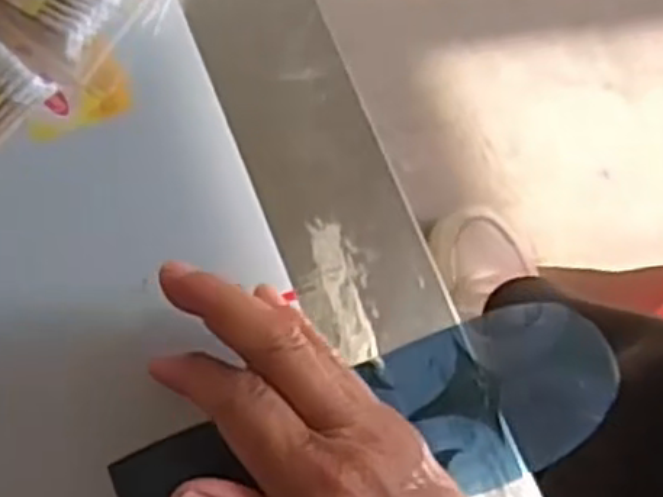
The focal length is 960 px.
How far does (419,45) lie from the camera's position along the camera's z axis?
0.904 metres

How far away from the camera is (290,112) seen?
396 millimetres

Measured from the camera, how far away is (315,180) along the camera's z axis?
39.1 centimetres

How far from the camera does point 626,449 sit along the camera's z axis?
0.379 meters

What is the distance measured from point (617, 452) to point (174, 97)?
0.220 m

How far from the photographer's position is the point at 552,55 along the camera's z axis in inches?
36.47

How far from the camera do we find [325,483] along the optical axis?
11.62 inches

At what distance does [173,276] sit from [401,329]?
0.100 meters

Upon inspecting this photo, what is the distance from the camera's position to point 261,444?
0.989 ft

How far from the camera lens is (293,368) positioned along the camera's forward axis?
0.314m

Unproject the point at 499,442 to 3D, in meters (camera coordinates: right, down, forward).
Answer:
(0.063, 0.073, 0.381)

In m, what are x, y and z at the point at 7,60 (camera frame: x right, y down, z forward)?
(-0.129, -0.075, 0.365)

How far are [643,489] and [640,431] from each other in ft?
0.068

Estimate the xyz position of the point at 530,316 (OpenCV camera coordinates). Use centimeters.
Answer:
(7.7, 2.6, 39.3)

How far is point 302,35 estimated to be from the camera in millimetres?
404
